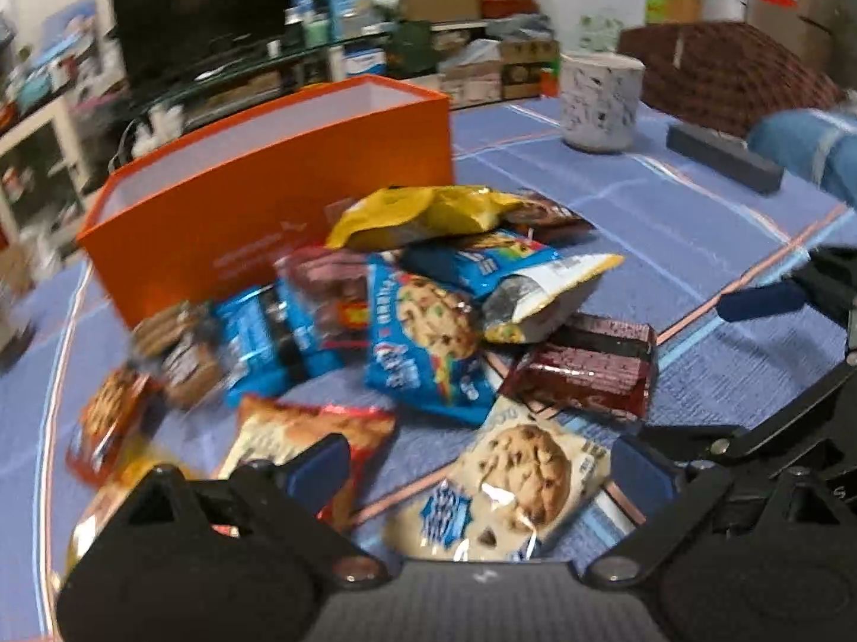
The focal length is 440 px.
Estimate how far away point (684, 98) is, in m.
1.67
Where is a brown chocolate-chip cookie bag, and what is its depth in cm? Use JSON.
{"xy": [525, 475], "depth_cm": 16.9}
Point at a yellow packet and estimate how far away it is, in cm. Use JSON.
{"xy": [393, 217], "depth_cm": 23.9}
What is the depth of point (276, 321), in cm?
23.7
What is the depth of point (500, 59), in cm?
149.0
